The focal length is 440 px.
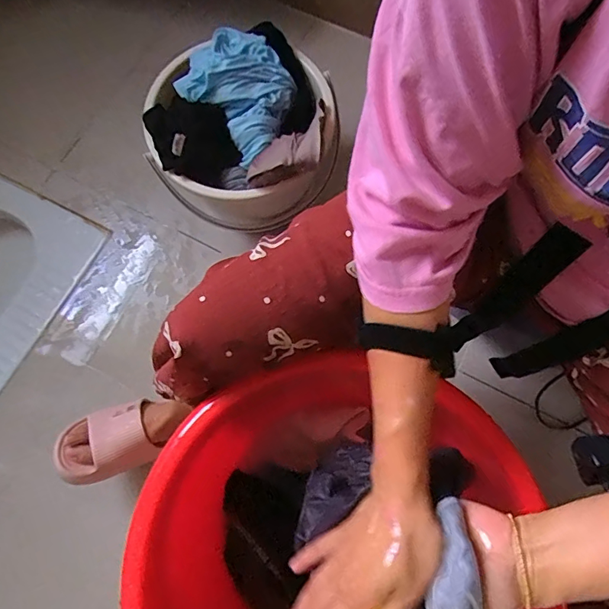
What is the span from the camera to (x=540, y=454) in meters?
0.720

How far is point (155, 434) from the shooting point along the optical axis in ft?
2.212

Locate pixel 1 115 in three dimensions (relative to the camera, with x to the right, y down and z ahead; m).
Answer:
(-0.738, -0.462, 1.090)

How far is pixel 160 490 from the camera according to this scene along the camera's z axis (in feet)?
1.390

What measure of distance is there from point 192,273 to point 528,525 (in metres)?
0.681

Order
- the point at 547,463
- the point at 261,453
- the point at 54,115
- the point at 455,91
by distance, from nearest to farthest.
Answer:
the point at 455,91
the point at 261,453
the point at 547,463
the point at 54,115

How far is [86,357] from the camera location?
32.02 inches

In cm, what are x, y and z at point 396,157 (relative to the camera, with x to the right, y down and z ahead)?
(6.0, -9.7, 28.6)

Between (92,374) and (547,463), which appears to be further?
(92,374)

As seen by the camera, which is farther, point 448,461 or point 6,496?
point 6,496

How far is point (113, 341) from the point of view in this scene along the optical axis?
831 millimetres

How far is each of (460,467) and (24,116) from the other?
51.04 inches

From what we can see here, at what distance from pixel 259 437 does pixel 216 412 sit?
188 millimetres

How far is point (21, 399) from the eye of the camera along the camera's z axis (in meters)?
0.776

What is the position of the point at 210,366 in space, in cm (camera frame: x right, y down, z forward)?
(-8.1, 5.4, 39.0)

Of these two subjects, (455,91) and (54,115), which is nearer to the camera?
(455,91)

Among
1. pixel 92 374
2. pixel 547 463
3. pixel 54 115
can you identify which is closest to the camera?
pixel 547 463

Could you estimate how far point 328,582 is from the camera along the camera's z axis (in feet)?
1.124

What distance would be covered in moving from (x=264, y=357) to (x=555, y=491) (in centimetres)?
57.0

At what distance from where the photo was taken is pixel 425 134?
0.262 meters

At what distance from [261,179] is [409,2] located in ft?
1.343

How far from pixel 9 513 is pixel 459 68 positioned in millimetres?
886

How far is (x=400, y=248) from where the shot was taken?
32.0cm
